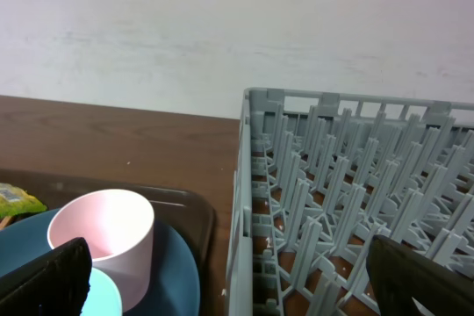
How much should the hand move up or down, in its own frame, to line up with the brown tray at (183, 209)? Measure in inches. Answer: It's 5.4 inches down in the gripper's frame.
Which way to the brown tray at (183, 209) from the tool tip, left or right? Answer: Left for the brown tray at (183, 209).
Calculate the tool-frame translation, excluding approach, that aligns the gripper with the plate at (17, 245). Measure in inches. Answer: It's 7.2 inches left and 4.1 inches down in the gripper's frame.
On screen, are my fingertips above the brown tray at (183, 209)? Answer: No.
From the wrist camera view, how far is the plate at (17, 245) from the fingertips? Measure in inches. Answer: About 9.6 inches.
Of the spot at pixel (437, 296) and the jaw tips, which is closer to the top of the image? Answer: The jaw tips are nearer the top of the image than the spot at pixel (437, 296).
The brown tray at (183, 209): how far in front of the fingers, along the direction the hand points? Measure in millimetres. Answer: I'd say 226 millimetres.
